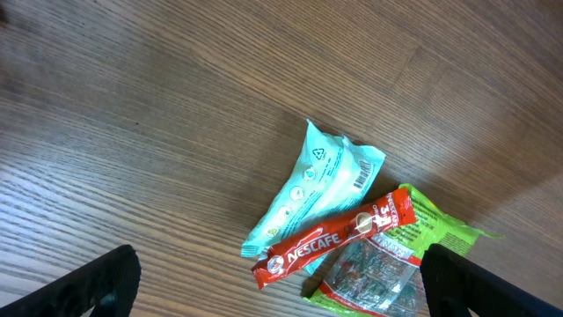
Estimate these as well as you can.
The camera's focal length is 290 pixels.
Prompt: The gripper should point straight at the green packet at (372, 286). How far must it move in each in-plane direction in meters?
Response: right: 0.093 m, then down: 0.171 m

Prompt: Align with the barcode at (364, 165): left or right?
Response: right

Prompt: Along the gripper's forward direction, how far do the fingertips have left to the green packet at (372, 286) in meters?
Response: 0.131 m

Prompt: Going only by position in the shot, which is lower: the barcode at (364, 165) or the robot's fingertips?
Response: the robot's fingertips

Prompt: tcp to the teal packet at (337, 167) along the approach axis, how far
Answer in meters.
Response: 0.129 m

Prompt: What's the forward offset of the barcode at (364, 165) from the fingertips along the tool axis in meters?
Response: 0.143 m

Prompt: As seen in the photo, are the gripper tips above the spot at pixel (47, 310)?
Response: yes

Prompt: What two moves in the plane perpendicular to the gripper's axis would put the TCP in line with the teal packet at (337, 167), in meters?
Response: right: 0.044 m, then down: 0.033 m

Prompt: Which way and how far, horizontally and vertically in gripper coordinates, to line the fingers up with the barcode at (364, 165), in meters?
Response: right: 0.070 m, then down: 0.039 m

